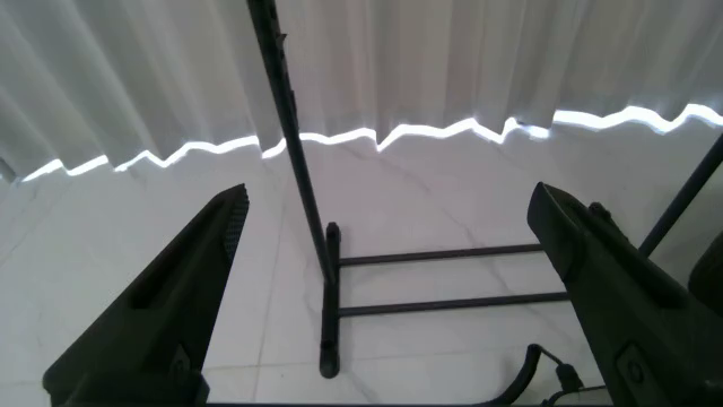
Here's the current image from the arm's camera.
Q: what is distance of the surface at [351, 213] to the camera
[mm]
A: 1076 mm.
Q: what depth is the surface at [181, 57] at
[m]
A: 1.118 m.
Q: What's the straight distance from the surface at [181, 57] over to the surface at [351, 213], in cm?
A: 71.6 cm.
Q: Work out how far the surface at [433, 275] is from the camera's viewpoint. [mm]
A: 903 mm.
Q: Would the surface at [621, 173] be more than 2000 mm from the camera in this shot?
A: No.
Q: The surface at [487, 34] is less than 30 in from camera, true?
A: No.
